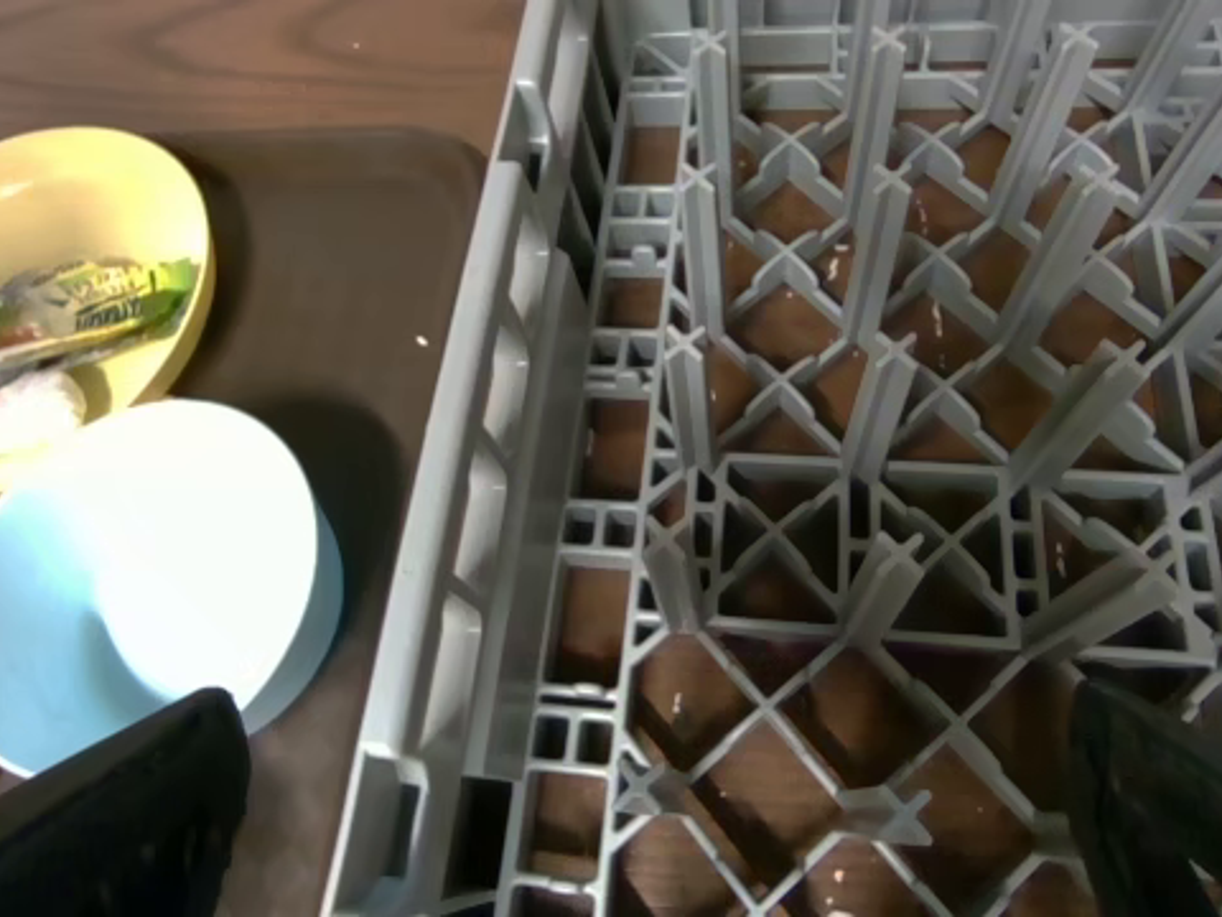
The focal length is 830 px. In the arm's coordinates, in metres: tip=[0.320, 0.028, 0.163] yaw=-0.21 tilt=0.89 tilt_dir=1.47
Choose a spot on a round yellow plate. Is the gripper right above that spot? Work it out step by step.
Round yellow plate: pixel (110, 189)
Going straight down, the gripper lands at: (711, 816)
Gap right in the picture: about -0.262 m
Gap up in the picture: about 0.256 m
Picture right, in the arm's axes = (cos(yaw), sin(yaw)) = (cos(-0.21), sin(-0.21)) = (0.978, -0.208)
Picture up, in the arm's axes = (-sin(yaw), cos(yaw)) = (0.208, 0.978)
Move = gap right * picture right + gap up * picture up = -0.262 * (0.978, -0.208) + 0.256 * (0.208, 0.978) = (-0.203, 0.305) m
Target = tip + move = (0.320, 0.028) + (-0.203, 0.305) = (0.117, 0.333) m
Distance to move = sqrt((-0.203)^2 + 0.305^2) = 0.366 m
Lined up (within 0.02 m)? 0.366 >= 0.02, so no
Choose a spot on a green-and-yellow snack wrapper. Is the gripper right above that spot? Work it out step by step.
Green-and-yellow snack wrapper: pixel (19, 322)
Going straight down, the gripper lands at: (711, 816)
Gap right in the picture: about -0.275 m
Gap up in the picture: about 0.181 m
Picture right, in the arm's axes = (cos(yaw), sin(yaw)) = (cos(-0.21), sin(-0.21)) = (0.978, -0.208)
Picture up, in the arm's axes = (-sin(yaw), cos(yaw)) = (0.208, 0.978)
Move = gap right * picture right + gap up * picture up = -0.275 * (0.978, -0.208) + 0.181 * (0.208, 0.978) = (-0.231, 0.234) m
Target = tip + move = (0.320, 0.028) + (-0.231, 0.234) = (0.089, 0.262) m
Distance to move = sqrt((-0.231)^2 + 0.234^2) = 0.329 m
Lined up (within 0.02 m)? 0.329 >= 0.02, so no
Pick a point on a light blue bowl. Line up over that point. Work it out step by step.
Light blue bowl: pixel (120, 599)
Going straight down, the gripper lands at: (711, 816)
Gap right in the picture: about -0.207 m
Gap up in the picture: about 0.067 m
Picture right, in the arm's axes = (cos(yaw), sin(yaw)) = (cos(-0.21), sin(-0.21)) = (0.978, -0.208)
Picture up, in the arm's axes = (-sin(yaw), cos(yaw)) = (0.208, 0.978)
Move = gap right * picture right + gap up * picture up = -0.207 * (0.978, -0.208) + 0.067 * (0.208, 0.978) = (-0.189, 0.109) m
Target = tip + move = (0.320, 0.028) + (-0.189, 0.109) = (0.131, 0.137) m
Distance to move = sqrt((-0.189)^2 + 0.109^2) = 0.218 m
Lined up already (within 0.02 m)? 0.218 >= 0.02, so no
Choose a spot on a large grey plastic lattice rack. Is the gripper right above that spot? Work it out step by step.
Large grey plastic lattice rack: pixel (948, 510)
Going straight down, the gripper lands at: (711, 816)
Gap right in the picture: about 0.080 m
Gap up in the picture: about 0.091 m
Picture right, in the arm's axes = (cos(yaw), sin(yaw)) = (cos(-0.21), sin(-0.21)) = (0.978, -0.208)
Picture up, in the arm's axes = (-sin(yaw), cos(yaw)) = (0.208, 0.978)
Move = gap right * picture right + gap up * picture up = 0.080 * (0.978, -0.208) + 0.091 * (0.208, 0.978) = (0.097, 0.072) m
Target = tip + move = (0.320, 0.028) + (0.097, 0.072) = (0.417, 0.100) m
Distance to move = sqrt(0.097^2 + 0.072^2) = 0.121 m
Lined up (within 0.02 m)? 0.121 >= 0.02, so no
